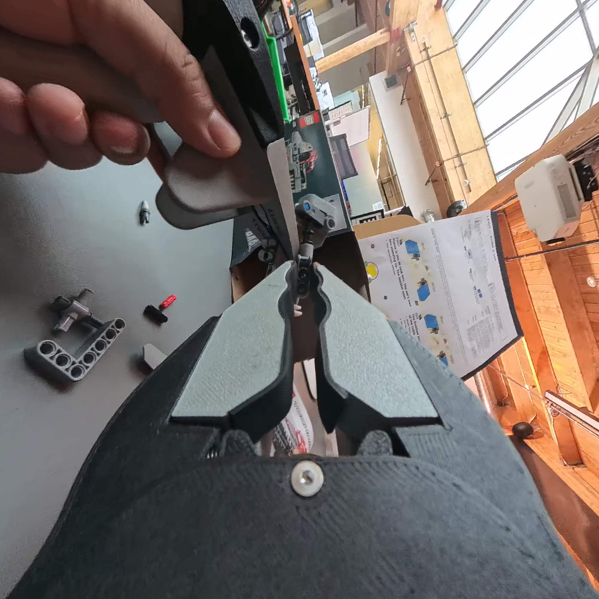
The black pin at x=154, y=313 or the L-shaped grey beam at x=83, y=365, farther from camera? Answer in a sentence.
Depth comparison of the black pin at x=154, y=313 and the L-shaped grey beam at x=83, y=365: the farther is the black pin.
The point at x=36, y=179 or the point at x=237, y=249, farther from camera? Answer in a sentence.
Depth comparison of the point at x=36, y=179 and the point at x=237, y=249: the farther is the point at x=237, y=249.
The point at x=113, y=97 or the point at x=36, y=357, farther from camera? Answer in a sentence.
Depth comparison of the point at x=113, y=97 and the point at x=36, y=357: the farther is the point at x=36, y=357.
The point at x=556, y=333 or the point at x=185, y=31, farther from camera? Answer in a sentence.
Depth comparison of the point at x=556, y=333 and the point at x=185, y=31: the farther is the point at x=556, y=333.
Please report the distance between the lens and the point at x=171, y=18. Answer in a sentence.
The estimated depth of the point at x=171, y=18 from the camera is 0.102 m.
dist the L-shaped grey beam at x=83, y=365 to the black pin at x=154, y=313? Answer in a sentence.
The direct distance between the L-shaped grey beam at x=83, y=365 and the black pin at x=154, y=313 works out to 0.057 m.
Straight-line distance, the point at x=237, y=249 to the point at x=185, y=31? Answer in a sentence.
Measured in 3D, the distance from the point at x=237, y=249 to the point at x=185, y=31 is 0.221 m.
